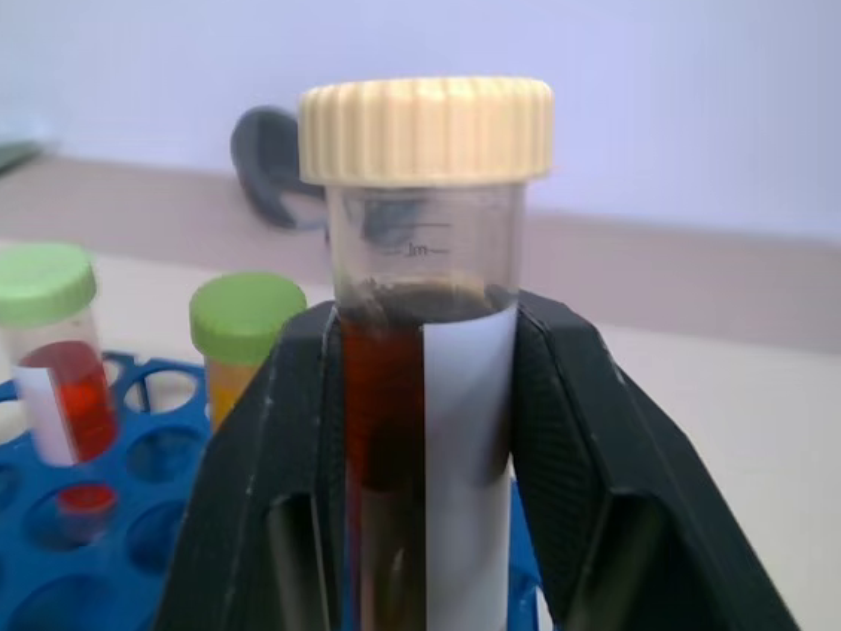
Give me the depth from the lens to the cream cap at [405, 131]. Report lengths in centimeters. Maybe 6.9 cm.
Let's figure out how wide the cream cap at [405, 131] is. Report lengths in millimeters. About 12 mm, judging by the image.
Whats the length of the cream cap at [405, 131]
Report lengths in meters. Around 0.032 m, longest side.
